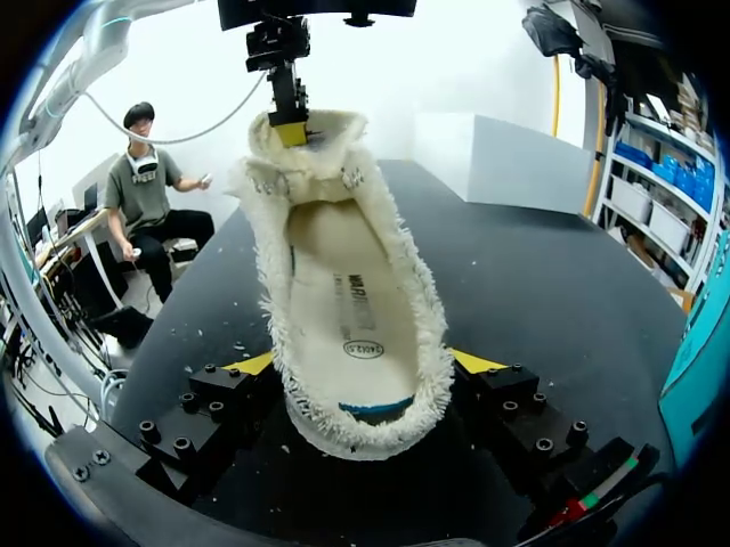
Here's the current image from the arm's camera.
**Question:** Give me the depth of the spot at pixel (257,80). (Unit: centimeters)
**Answer:** About 102 centimeters.

**Question:** What is the distance between the spot at pixel (257,80) and the spot at pixel (300,114), measured point to point in centimeters?
**Answer:** About 154 centimeters.

**Question:** Now find how far the spot at pixel (305,329) is from the spot at pixel (325,320). (Unit: centimeters)
**Answer:** About 1 centimeter.

